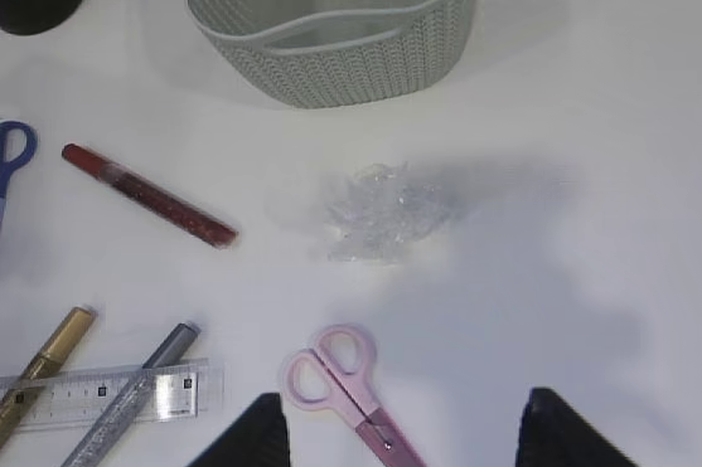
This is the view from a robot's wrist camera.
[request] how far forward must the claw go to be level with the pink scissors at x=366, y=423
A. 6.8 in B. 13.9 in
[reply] A
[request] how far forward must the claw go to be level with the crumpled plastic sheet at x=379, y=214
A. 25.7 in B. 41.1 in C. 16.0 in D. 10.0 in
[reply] D
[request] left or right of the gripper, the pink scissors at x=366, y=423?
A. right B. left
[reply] B
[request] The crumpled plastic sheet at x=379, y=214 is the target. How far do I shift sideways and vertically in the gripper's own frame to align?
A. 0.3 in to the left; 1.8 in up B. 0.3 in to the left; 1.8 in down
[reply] B
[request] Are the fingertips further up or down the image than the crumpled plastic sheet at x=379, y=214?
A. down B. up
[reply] A
